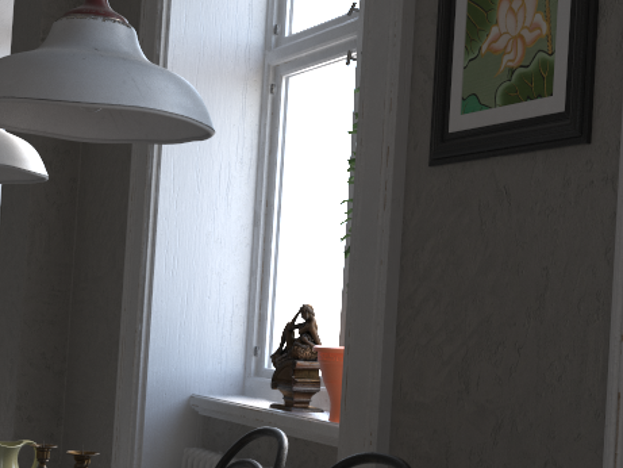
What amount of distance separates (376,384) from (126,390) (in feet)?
5.47

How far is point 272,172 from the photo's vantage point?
4.27 m

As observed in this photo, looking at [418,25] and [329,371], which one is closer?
[418,25]

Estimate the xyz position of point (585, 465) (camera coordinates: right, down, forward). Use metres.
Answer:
(0.50, 0.42, 2.14)

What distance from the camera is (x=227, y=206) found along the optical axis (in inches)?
168

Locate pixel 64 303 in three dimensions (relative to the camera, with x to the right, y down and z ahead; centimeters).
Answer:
(-100, 28, 489)

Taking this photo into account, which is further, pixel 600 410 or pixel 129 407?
pixel 129 407

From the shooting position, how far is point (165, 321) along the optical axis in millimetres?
4127

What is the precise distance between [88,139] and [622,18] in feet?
3.20

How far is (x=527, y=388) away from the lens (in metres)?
2.30

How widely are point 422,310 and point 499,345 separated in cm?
29

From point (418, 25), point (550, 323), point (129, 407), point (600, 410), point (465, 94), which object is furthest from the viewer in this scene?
point (129, 407)

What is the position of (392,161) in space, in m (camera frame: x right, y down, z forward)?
(0.19, -0.17, 2.75)

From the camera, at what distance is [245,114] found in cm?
430

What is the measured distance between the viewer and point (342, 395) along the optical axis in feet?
9.44

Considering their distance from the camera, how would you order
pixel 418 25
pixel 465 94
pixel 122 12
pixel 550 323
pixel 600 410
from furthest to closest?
pixel 122 12, pixel 418 25, pixel 465 94, pixel 550 323, pixel 600 410

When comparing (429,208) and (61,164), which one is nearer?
(429,208)

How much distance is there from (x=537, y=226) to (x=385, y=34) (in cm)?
74

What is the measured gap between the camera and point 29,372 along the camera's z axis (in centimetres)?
481

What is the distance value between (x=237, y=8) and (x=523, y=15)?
2.04 m

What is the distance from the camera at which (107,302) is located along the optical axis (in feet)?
14.8

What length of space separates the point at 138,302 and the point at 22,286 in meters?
0.89

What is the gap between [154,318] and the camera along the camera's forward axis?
13.5ft
